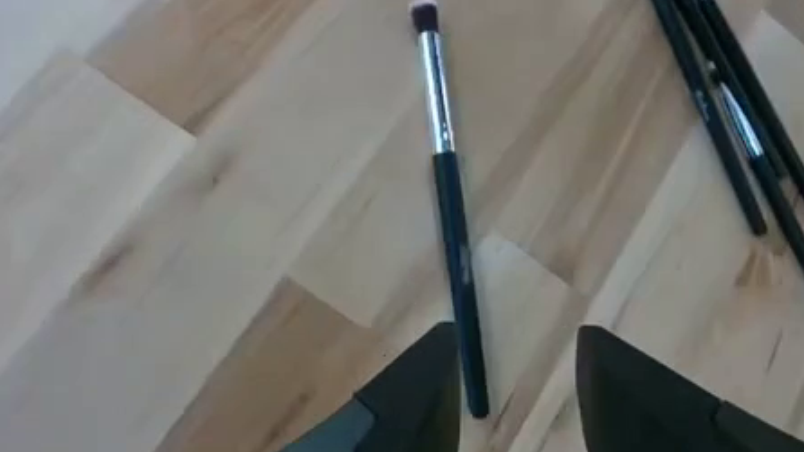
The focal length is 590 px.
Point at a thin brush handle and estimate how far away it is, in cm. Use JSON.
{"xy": [446, 168], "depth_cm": 18.8}
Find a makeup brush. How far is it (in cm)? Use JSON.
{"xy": [426, 13], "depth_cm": 19.3}
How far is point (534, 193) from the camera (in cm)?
19.8
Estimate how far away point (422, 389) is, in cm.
7.7
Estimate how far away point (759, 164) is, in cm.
22.2
